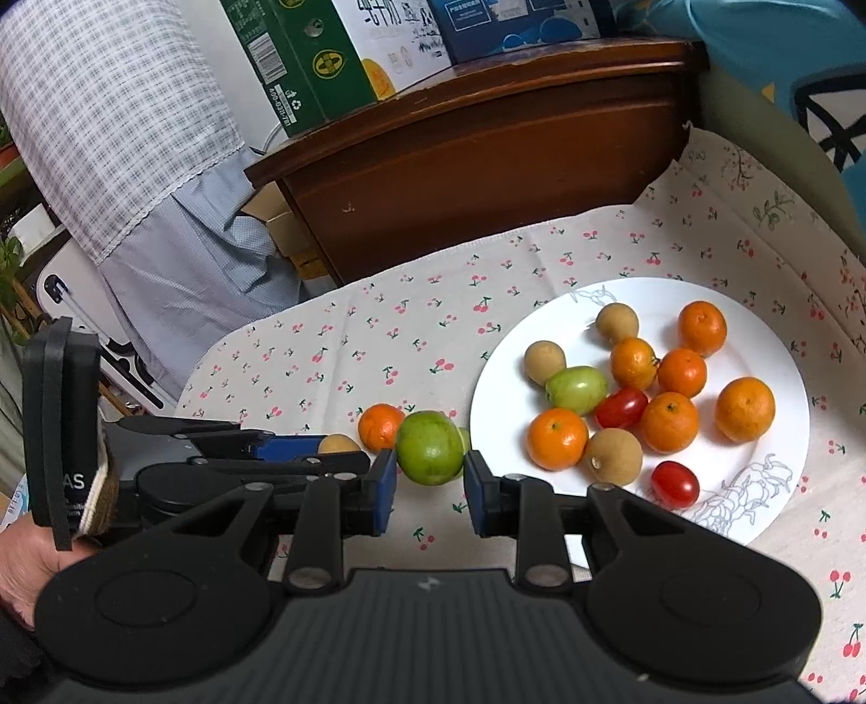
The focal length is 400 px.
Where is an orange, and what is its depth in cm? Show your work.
Pixel: (557, 436)
Endpoints: (545, 469), (567, 410)
Apparent span = √((567 - 545)² + (469 - 410)²) = 63 px
Physical span ≈ 3.2 cm
Distance from the camera = focal length × physical span / apparent span = 400 × 3.2 / 63 = 20.3 cm
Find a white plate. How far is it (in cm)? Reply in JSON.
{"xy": [747, 482], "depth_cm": 14.6}
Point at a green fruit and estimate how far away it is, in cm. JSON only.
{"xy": [578, 389], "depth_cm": 20.8}
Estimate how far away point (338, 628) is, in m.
0.045
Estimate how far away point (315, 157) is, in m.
0.368
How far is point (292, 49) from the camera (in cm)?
28.3
